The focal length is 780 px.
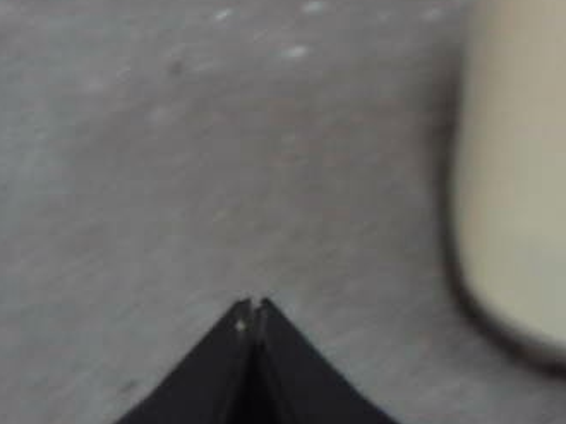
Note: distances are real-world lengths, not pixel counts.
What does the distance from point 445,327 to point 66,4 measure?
405mm

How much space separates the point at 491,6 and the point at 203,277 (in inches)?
6.15

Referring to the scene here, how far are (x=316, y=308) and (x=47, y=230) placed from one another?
0.426ft

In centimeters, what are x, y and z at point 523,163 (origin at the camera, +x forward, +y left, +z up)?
(22.6, -6.9, 1.4)

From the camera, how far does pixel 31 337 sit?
293mm

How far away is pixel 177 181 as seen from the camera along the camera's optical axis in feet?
1.22

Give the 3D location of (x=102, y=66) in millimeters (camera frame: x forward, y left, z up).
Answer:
(479, 113, 91)

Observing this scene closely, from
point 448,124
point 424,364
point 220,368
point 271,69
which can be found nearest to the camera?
point 220,368

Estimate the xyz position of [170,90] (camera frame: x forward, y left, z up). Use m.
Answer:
(0.448, 0.066, 0.071)

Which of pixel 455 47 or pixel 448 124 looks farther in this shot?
pixel 455 47

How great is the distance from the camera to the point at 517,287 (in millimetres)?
249

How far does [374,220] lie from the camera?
34.1 centimetres

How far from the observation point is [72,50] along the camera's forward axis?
50.0 cm

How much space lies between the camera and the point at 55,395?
0.883 ft

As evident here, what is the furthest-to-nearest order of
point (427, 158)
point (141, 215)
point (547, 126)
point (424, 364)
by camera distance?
1. point (427, 158)
2. point (141, 215)
3. point (424, 364)
4. point (547, 126)

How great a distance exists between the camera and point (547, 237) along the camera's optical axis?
0.23m

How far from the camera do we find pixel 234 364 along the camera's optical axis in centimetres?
10.7

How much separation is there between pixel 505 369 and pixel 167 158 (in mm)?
195

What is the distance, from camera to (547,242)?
0.23 meters

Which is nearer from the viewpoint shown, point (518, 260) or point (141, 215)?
point (518, 260)

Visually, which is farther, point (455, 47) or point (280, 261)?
point (455, 47)

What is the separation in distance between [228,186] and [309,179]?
0.04 m

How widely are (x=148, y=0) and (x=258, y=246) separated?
30.3 centimetres
